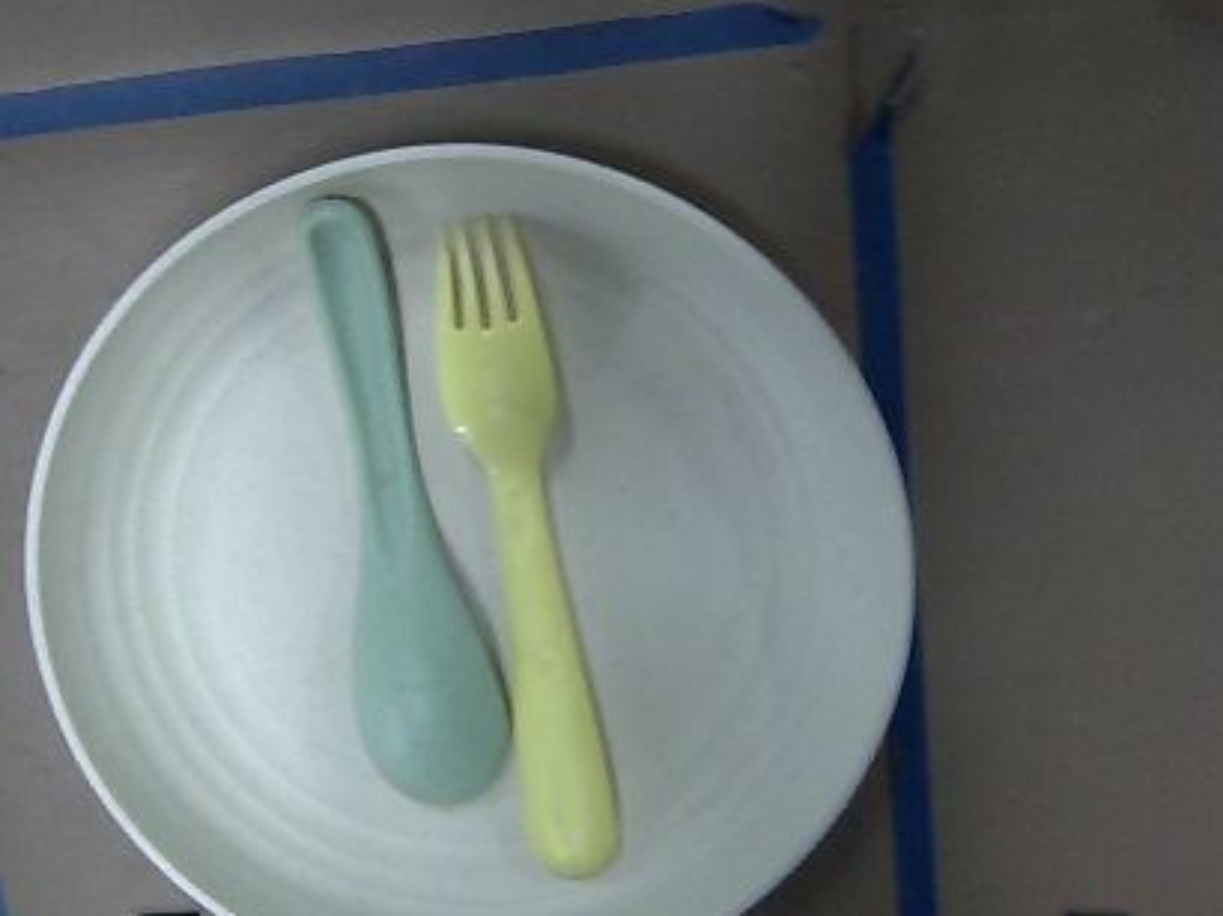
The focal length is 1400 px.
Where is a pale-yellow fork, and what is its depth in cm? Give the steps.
Pixel: (523, 583)
Endpoints: (476, 222), (568, 875)
Span in the image = √((568 − 476)² + (875 − 222)²) = 659 px
True span ≈ 16.0 cm
Distance from the camera = focal length × true span / span in the image = 1400 × 16.0 / 659 = 34.0 cm
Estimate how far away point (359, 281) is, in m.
0.315
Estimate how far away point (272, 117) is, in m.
0.318
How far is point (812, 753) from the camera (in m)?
0.350
